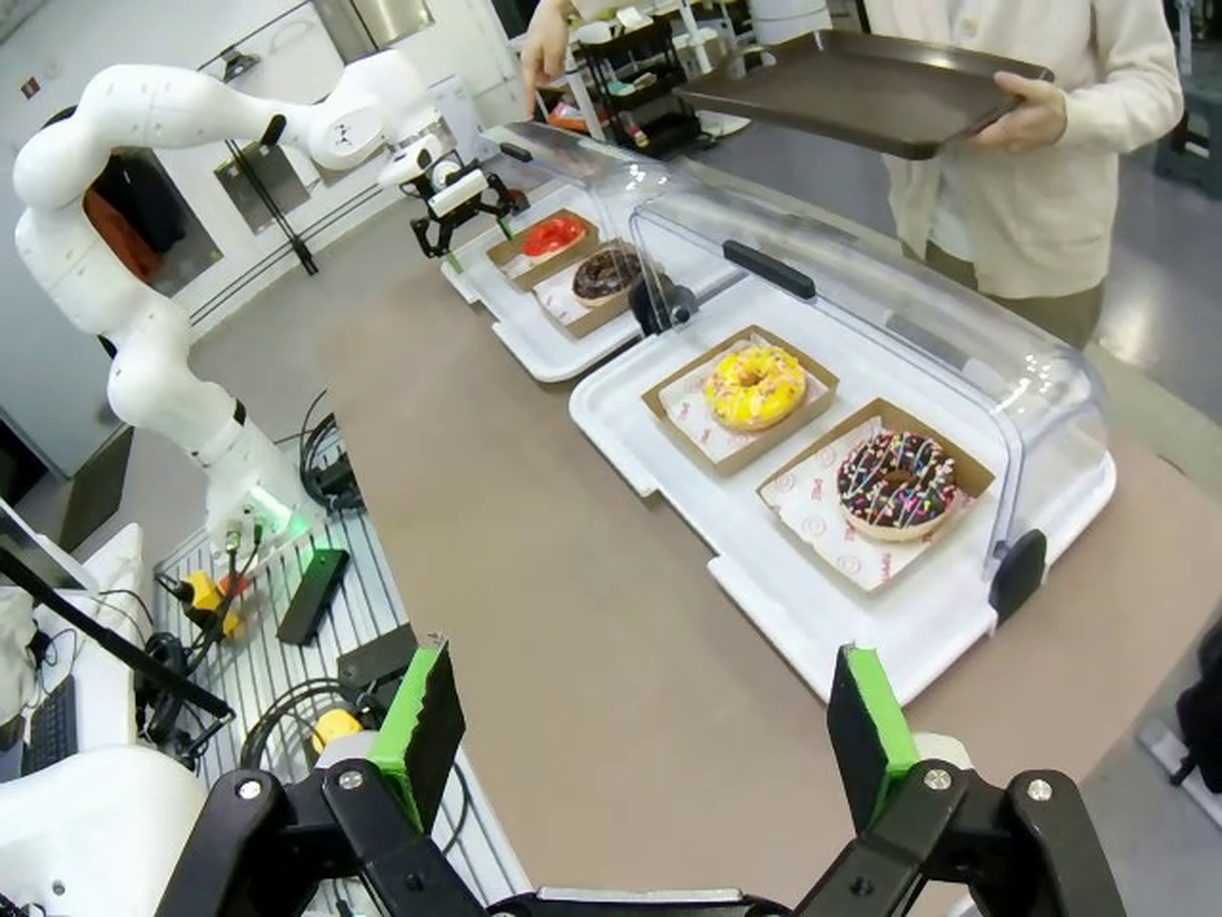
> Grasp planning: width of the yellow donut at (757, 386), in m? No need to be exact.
Around 0.09 m, I'd say.
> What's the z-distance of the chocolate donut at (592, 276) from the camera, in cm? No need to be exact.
Estimated at 85 cm.
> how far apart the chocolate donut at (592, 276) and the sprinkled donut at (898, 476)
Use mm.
About 496 mm, straight-line.
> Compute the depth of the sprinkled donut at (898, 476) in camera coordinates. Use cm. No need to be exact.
Its depth is about 49 cm.
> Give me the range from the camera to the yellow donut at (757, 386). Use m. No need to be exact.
It's about 0.62 m away.
